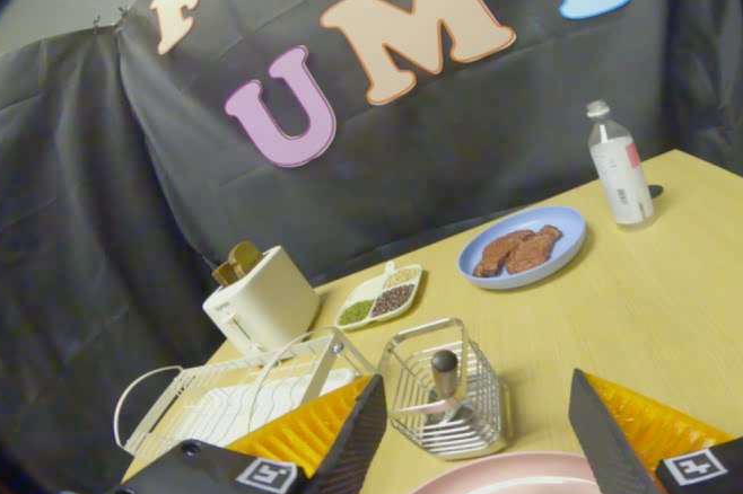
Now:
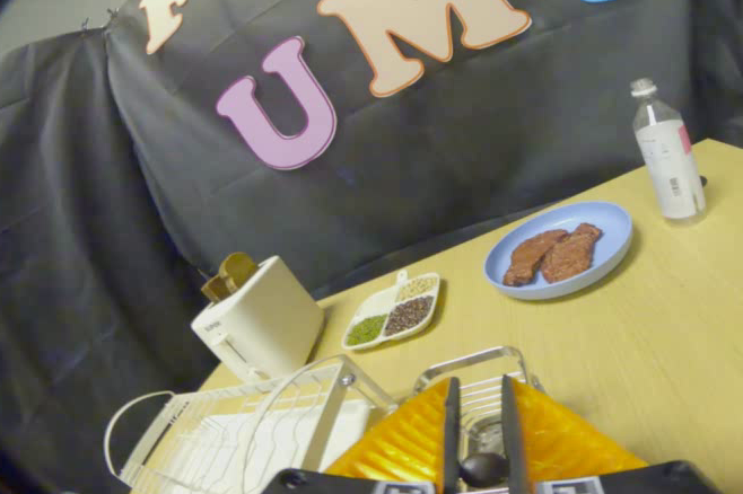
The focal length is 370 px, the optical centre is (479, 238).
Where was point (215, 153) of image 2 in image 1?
[223, 151]
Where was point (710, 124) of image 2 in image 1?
[679, 136]
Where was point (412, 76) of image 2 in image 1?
[405, 86]
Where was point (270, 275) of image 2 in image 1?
[273, 263]
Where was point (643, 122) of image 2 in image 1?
[596, 139]
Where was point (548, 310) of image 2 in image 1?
[506, 298]
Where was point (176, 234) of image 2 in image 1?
[184, 224]
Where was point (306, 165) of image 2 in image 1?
[307, 163]
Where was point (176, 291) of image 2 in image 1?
[183, 277]
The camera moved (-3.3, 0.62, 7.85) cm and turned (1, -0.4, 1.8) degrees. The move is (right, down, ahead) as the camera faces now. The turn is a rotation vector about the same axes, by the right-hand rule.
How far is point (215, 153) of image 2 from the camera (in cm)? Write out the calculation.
Match in image 1: (223, 151)
Lens distortion: too large to triangulate
Depth ~ 73.2 cm
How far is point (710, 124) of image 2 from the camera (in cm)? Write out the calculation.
Match in image 1: (679, 136)
Lens distortion: too large to triangulate
Depth ~ 57.9 cm
